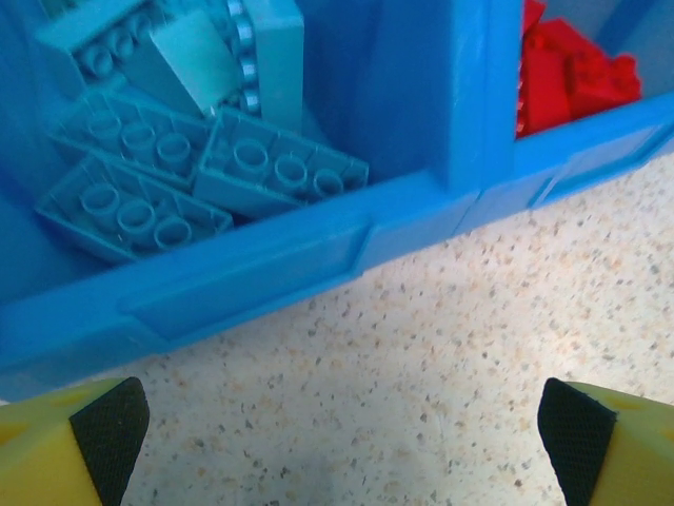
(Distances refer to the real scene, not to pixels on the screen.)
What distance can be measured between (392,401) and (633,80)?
18.3 cm

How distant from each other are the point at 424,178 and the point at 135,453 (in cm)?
10.8

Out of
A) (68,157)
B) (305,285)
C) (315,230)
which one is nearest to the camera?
(315,230)

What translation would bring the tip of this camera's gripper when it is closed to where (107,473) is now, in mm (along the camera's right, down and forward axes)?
(-46, 9, -14)

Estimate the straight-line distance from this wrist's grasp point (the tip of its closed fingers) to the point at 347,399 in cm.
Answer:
6.2

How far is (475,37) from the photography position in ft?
0.358

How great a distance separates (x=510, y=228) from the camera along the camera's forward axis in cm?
19.8

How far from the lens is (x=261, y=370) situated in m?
0.153

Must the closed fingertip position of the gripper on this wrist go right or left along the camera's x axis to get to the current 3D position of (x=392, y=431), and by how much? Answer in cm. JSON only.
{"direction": "right", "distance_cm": 1.9}

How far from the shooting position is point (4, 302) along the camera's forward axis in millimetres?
108

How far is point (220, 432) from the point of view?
0.464 feet

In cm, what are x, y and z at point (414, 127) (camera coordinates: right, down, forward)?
(2.4, -4.0, 12.9)

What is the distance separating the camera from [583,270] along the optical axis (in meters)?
0.190

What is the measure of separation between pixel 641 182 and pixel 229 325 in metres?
0.230

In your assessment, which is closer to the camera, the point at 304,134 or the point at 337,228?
the point at 337,228

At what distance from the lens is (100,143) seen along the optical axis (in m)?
0.168

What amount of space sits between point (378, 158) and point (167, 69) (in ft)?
0.344

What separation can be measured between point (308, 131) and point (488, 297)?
0.117 m

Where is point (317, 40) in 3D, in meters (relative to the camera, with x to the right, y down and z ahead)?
(-0.008, -0.091, 0.176)

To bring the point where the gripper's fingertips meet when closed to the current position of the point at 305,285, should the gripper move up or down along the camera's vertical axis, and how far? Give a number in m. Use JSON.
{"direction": "up", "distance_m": 0.023}

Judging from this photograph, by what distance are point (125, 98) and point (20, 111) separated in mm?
41

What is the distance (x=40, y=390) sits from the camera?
0.120m

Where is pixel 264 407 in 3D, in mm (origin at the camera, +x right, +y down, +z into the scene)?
(-26, 56, 147)

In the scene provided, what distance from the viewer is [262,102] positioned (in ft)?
0.580

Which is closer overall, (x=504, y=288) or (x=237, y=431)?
(x=237, y=431)

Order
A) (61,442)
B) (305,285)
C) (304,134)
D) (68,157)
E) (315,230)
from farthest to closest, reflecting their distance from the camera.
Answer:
(304,134), (68,157), (305,285), (315,230), (61,442)

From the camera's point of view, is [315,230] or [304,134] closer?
[315,230]
